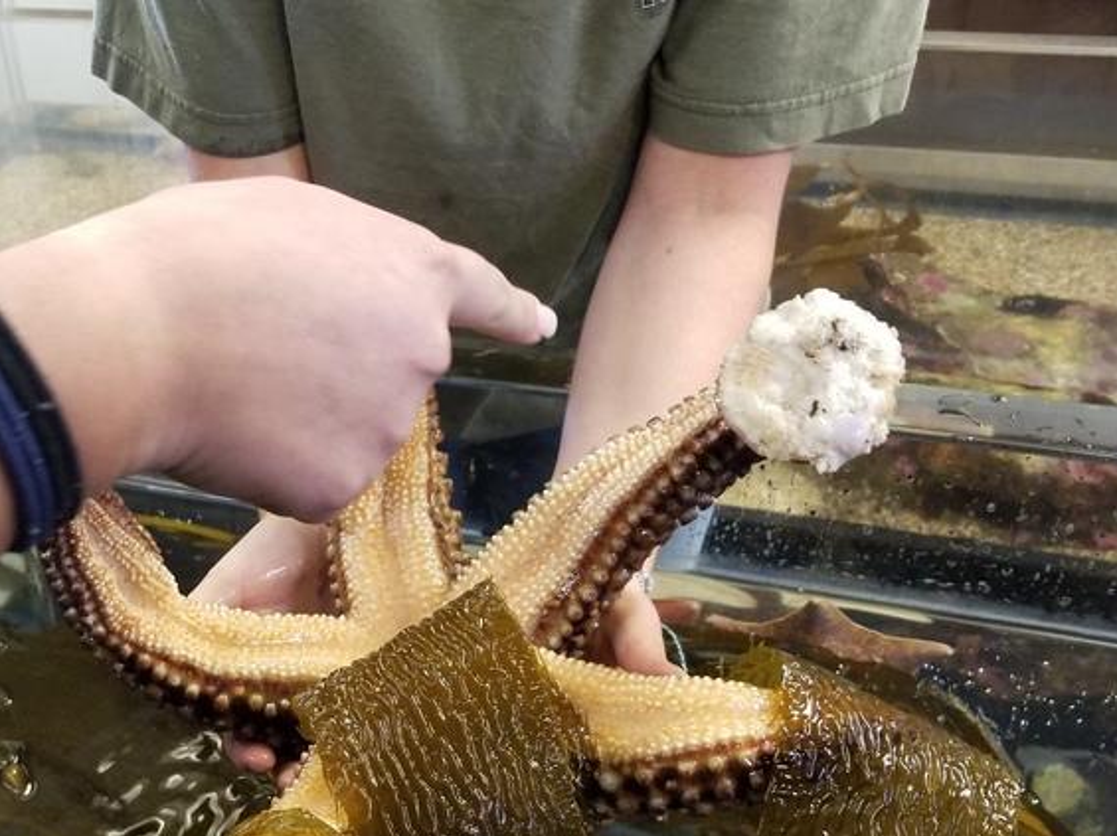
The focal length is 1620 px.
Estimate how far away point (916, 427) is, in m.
0.695
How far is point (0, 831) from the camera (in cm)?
69.1
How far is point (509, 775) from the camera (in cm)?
53.8
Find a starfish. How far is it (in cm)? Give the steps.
Position in the image: (518, 564)
Edge pixels: (121, 670), (880, 439)
Size in pixels = √((880 − 121)² + (670 − 439)²) = 793 px
Physical size ≈ 29.0 cm
Depth = focal length × physical size ÷ size in pixels = 1620 × 29.0 ÷ 793 = 59.2 cm
